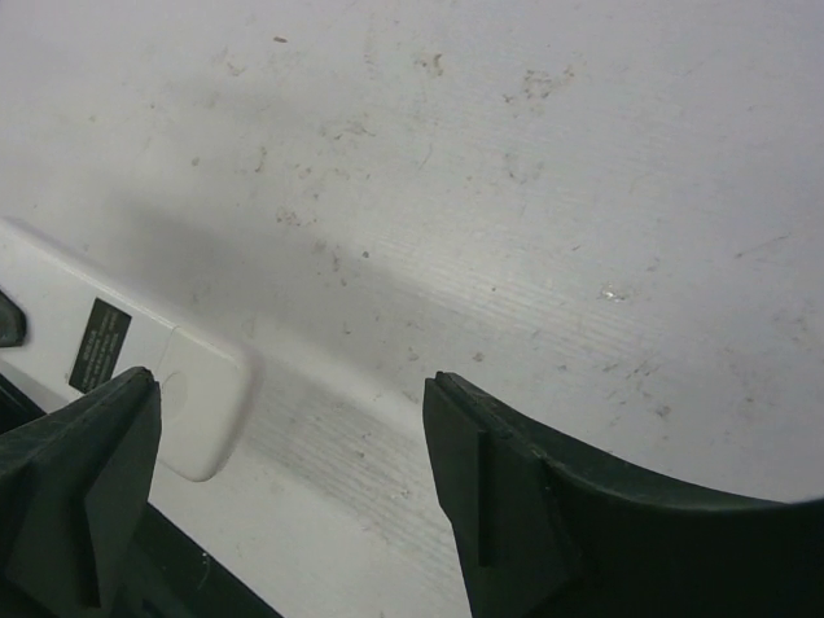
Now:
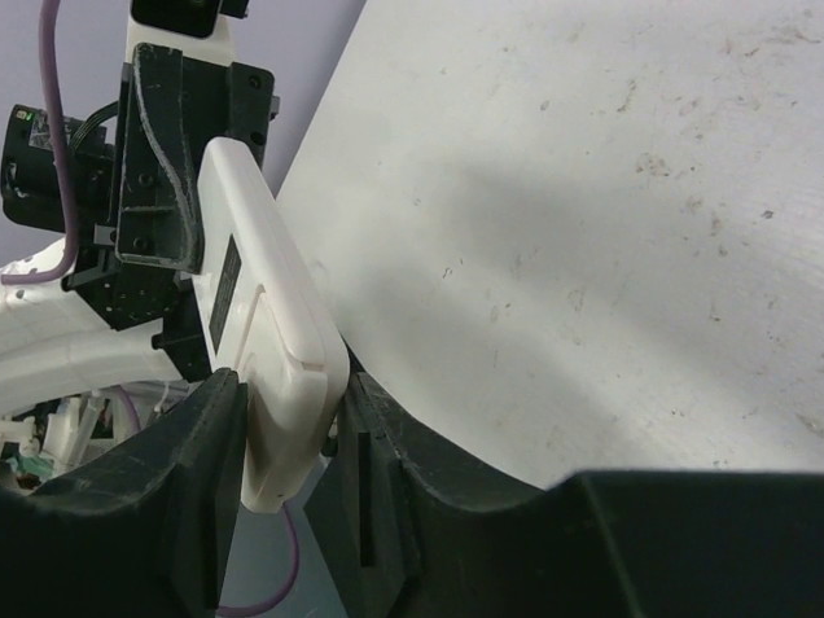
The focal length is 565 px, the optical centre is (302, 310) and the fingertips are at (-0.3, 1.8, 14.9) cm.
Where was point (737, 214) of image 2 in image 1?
[348, 254]
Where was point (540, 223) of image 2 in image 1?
[209, 264]
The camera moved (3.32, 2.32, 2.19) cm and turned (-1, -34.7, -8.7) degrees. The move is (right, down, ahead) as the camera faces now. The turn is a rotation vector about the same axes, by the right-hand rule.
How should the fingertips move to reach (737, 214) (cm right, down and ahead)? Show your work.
In image 1: (348, 254)
Lens distortion: small
With the camera's turn undone = (348, 254) rotated by (1, 34.7, 8.7) degrees = (777, 268)
Shift in y = 268 - 214 = 54 px
Pixels from centre = 268 - 310 = -42 px
Depth = (focal length * move down - pixels from centre * move ahead) / shift = (565 * 2.32 - (-42) * 2.19) / 54 = (1310.8 - (-91.98)) / 54 = 1402.78 / 54 = 26.0 cm
Right of the camera ≈ 20.4 cm
Down from the camera ≈ -4.5 cm
Offset = (right, down, depth) - fingertips = (20.4, -4.5, 26.0) - (-0.3, 1.8, 14.9) = (20.7, -6.3, 11.1) cm
Is that point where the fingertips would close? no
